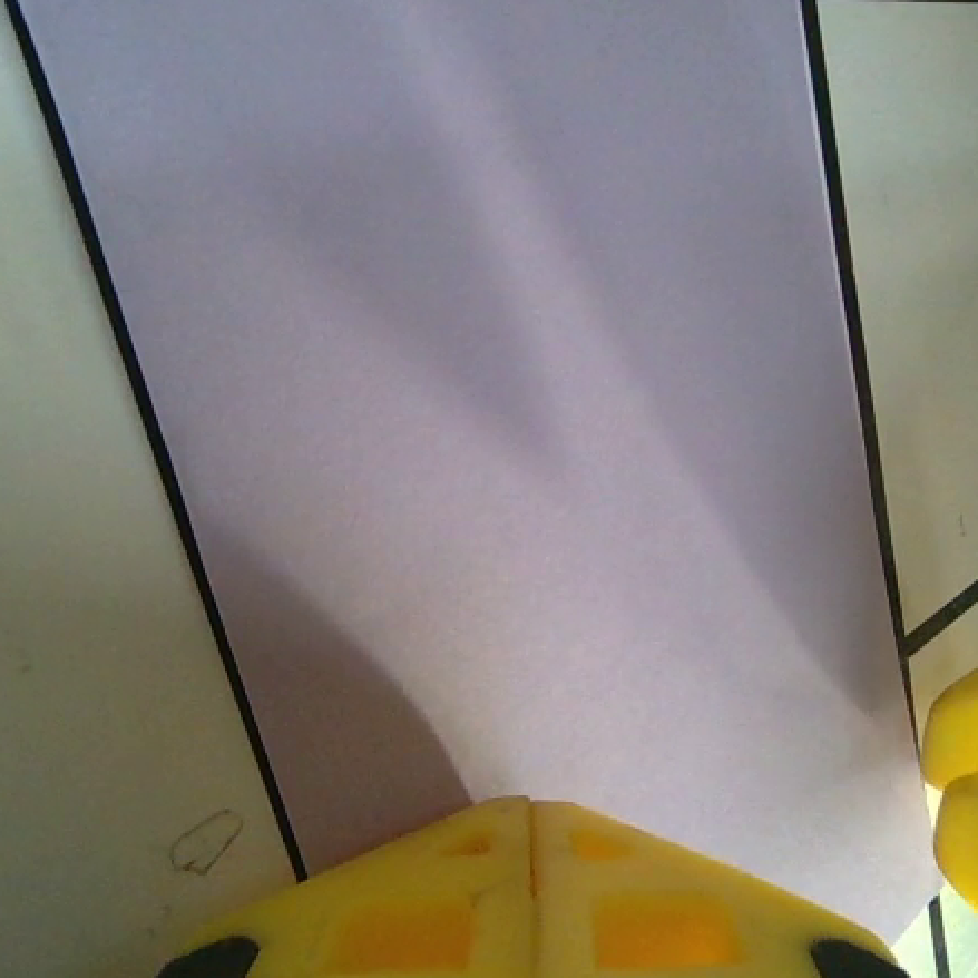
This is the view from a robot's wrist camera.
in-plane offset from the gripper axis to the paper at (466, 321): Left: 0.2 inches and up: 2.0 inches
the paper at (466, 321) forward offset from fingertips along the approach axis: 0.8 inches
